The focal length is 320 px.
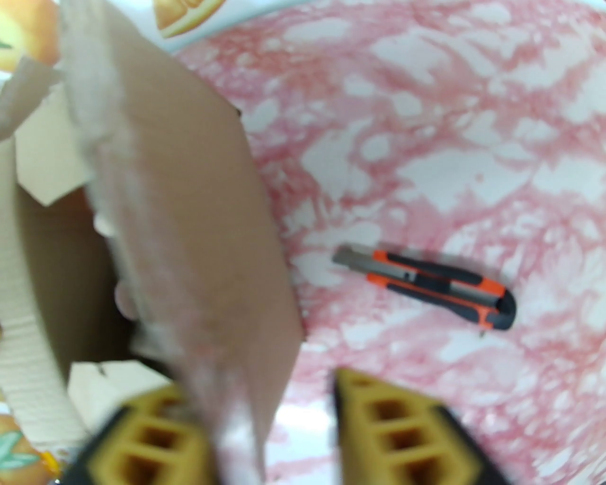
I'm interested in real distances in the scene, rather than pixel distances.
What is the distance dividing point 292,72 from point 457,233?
24.9 centimetres

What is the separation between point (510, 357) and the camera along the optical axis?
0.21m

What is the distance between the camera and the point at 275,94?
1.103 feet

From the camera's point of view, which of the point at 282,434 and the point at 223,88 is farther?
the point at 223,88

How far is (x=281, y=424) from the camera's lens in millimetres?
285

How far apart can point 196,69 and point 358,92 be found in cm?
24.3

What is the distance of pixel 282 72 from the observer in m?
0.34

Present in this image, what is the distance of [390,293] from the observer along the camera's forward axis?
263mm

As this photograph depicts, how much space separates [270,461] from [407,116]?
39.9 centimetres

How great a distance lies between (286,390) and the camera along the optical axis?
0.29m

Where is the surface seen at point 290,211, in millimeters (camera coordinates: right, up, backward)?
(7, 17, -311)

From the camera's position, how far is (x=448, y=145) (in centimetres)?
25.5

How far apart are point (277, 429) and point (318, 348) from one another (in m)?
0.11

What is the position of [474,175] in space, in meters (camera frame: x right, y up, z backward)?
(0.172, 0.048, -0.242)

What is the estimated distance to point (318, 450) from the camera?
0.869 feet

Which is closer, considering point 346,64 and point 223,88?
point 346,64

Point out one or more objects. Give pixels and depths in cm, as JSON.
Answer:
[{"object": "orange-black utility knife", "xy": [427, 290], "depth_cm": 23.9}]

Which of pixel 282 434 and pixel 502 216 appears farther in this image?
pixel 282 434
